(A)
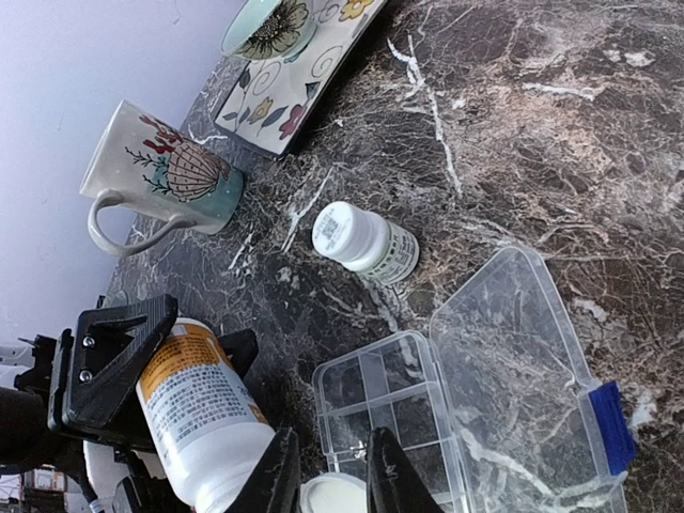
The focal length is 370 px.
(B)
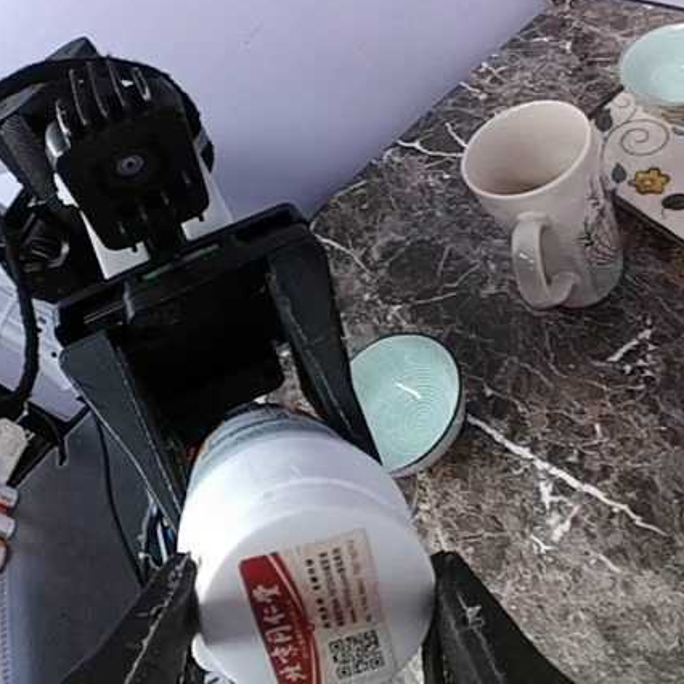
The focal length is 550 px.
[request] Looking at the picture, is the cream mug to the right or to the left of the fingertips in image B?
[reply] right
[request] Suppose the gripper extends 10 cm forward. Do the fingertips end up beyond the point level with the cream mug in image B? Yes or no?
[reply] No
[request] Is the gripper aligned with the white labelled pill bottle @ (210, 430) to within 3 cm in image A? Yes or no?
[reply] No
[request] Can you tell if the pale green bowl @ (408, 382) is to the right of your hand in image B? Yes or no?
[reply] Yes
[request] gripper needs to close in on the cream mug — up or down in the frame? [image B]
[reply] up
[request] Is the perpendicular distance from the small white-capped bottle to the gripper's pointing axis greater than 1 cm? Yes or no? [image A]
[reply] Yes
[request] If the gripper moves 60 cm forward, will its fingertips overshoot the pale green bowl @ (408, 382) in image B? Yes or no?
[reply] Yes
